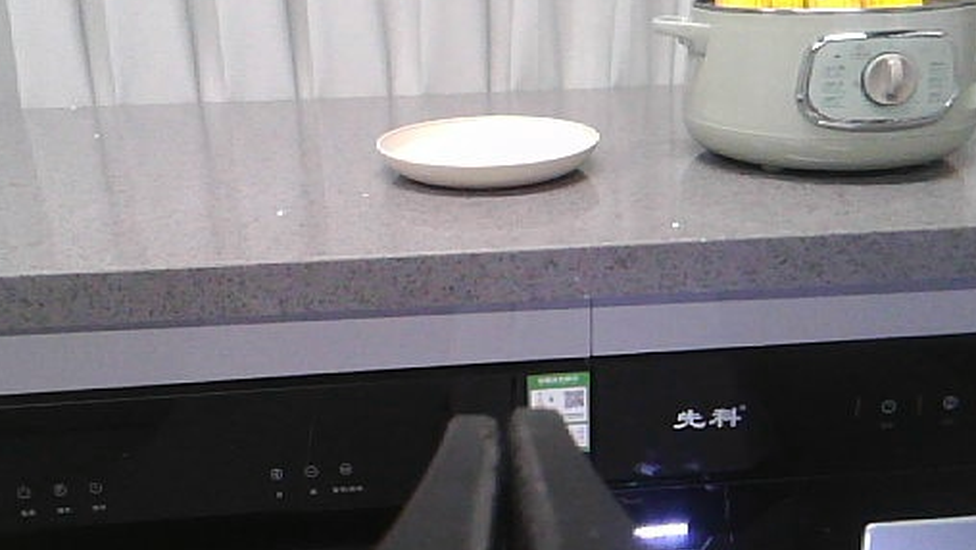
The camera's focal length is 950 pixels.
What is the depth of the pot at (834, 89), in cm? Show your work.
True size: about 12.4 cm
Endpoints: (832, 10), (838, 169)
Apparent size = sqrt((838 - 832)^2 + (169 - 10)^2) = 159 px
Distance = focal length * true size / apparent size = 950 * 12.4 / 159 = 74.1 cm
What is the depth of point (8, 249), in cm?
68.2
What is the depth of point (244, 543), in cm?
70.8
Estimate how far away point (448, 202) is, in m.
0.753
